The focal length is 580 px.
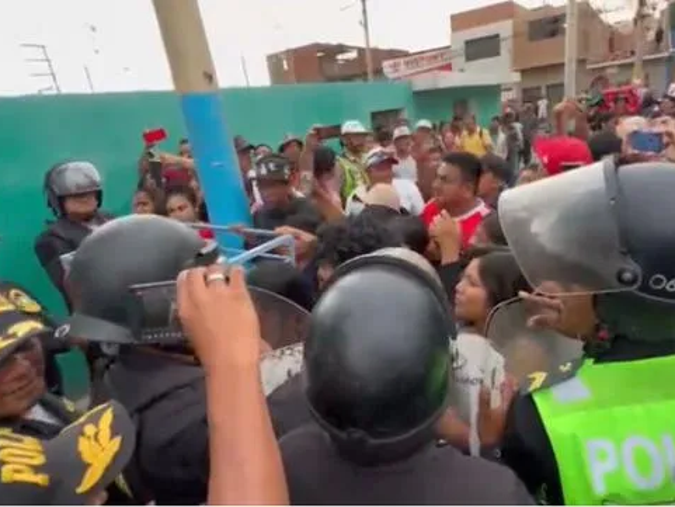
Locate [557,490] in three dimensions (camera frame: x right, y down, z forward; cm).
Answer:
(43, 46, 111)

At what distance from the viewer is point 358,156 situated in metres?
6.78

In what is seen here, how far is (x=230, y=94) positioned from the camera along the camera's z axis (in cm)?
871

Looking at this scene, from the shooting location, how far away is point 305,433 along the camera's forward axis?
1.13 meters

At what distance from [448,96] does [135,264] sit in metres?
15.8

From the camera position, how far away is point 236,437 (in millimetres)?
916

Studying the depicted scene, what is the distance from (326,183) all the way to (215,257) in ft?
8.90

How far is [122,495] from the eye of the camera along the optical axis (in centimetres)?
148

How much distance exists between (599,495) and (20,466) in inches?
39.7

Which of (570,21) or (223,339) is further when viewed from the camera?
(570,21)

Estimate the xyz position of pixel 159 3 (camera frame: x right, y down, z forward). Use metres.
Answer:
(-0.94, -1.32, 3.07)

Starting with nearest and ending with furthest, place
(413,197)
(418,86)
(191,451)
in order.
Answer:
(191,451)
(413,197)
(418,86)

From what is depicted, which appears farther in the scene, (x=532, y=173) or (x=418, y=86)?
(x=418, y=86)

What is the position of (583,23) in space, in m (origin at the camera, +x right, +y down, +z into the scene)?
(15.65, -14.66, 36.37)

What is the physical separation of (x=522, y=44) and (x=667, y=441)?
124 ft

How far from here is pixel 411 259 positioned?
1232 millimetres

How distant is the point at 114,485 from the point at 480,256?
4.51 ft

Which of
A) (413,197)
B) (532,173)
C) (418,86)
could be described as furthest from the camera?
(418,86)

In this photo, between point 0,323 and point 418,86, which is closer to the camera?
point 0,323

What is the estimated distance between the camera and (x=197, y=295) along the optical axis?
40.3 inches

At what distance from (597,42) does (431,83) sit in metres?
28.7

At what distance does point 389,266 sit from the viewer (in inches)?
42.3
